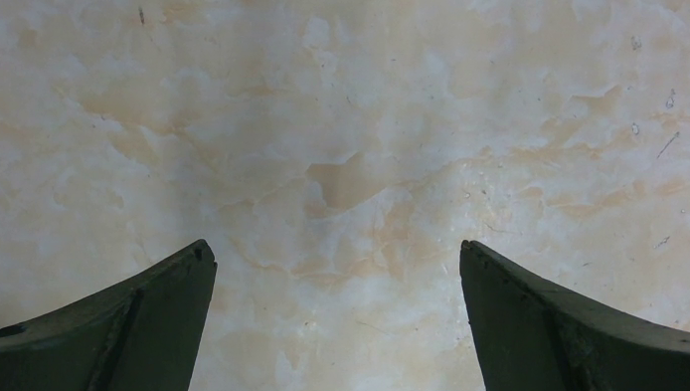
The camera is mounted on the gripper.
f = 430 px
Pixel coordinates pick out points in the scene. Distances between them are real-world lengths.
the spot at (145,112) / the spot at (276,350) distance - 14.8 centimetres.
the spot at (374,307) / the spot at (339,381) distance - 4.8 centimetres.
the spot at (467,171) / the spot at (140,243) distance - 18.2 centimetres.
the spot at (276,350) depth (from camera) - 24.2 centimetres.
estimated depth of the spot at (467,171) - 23.8 centimetres.
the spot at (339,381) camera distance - 24.7 centimetres.
